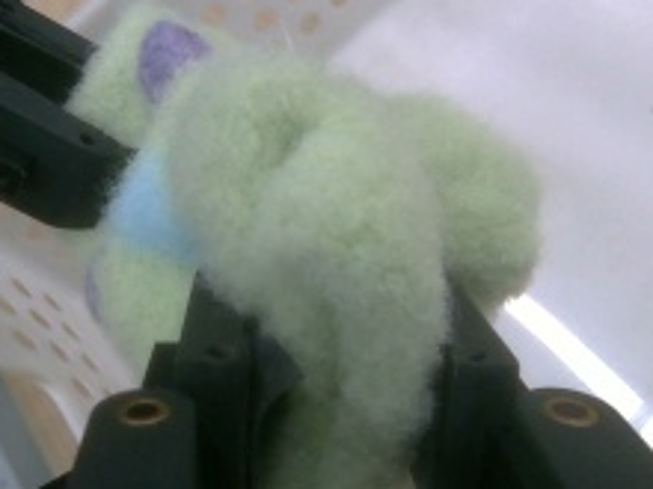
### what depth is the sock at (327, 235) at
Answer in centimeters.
Estimated at 7.4 cm.

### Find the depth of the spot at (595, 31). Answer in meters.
Around 0.230 m.

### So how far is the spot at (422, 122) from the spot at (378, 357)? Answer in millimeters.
About 34 mm.

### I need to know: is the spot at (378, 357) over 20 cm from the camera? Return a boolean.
false

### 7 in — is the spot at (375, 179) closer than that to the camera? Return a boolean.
true

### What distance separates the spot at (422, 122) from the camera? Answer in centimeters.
I'd say 9.2 cm.

